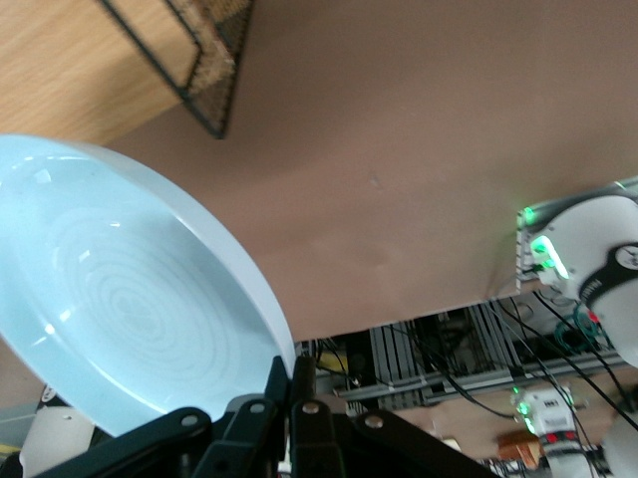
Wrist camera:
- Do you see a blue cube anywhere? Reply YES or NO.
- NO.
